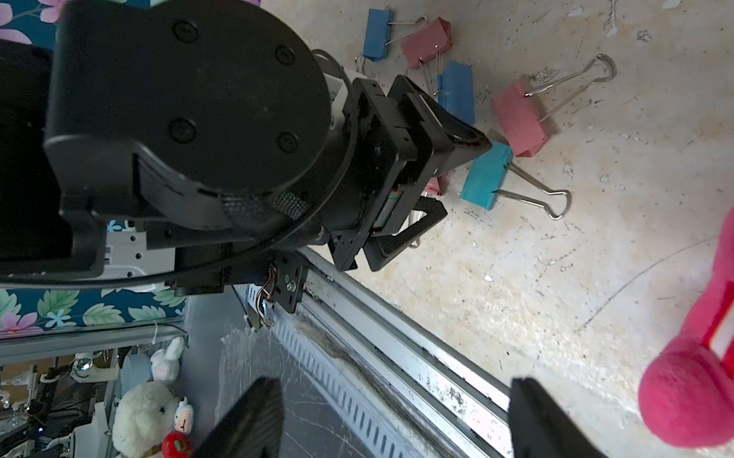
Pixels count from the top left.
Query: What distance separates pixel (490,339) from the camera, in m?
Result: About 0.290 meters
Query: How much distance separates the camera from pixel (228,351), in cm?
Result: About 64.7 centimeters
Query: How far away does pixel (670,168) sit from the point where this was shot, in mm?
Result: About 204 millimeters
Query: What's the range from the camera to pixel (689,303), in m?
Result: About 0.199 meters
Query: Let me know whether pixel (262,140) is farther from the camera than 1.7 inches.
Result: Yes
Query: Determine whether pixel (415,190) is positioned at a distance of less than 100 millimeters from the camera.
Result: No
